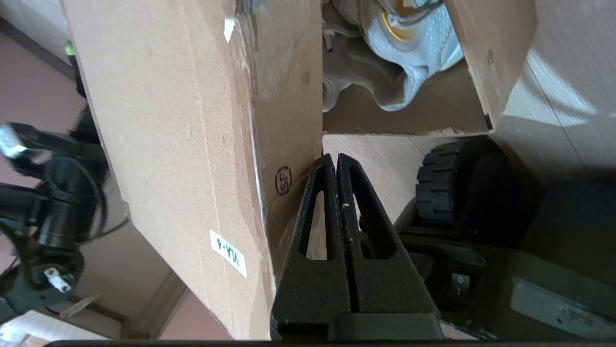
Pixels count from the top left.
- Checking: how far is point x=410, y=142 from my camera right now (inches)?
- Its depth is about 19.7 in.
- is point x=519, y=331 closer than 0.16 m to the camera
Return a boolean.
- False
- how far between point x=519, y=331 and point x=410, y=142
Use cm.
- 31.4 cm or so.
